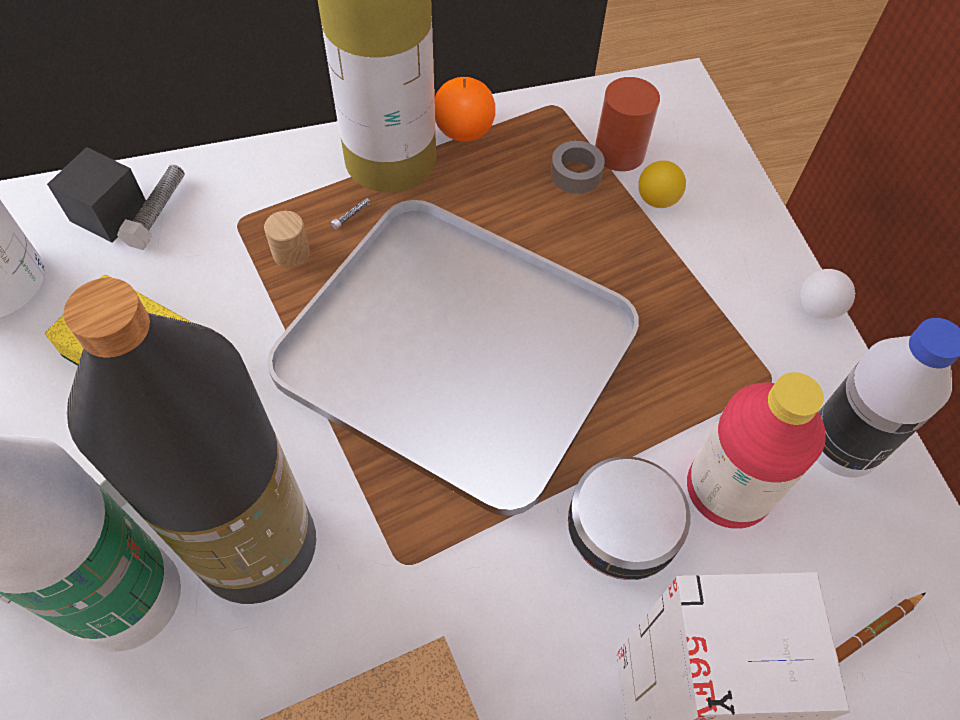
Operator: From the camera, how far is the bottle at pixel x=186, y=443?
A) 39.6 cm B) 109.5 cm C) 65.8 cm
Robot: A) 39.6 cm
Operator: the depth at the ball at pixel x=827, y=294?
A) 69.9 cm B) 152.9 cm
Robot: A) 69.9 cm
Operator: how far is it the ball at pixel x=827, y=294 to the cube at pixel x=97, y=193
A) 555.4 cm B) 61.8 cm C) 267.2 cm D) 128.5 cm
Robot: B) 61.8 cm
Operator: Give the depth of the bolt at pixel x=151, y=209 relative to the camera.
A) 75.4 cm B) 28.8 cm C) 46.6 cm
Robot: A) 75.4 cm
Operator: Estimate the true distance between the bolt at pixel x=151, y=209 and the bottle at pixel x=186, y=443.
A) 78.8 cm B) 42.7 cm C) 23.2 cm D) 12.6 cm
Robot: B) 42.7 cm
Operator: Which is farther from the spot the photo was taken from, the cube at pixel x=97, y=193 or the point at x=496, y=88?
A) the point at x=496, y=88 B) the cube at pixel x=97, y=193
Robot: A) the point at x=496, y=88
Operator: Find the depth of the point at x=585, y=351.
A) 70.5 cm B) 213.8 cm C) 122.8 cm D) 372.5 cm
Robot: A) 70.5 cm
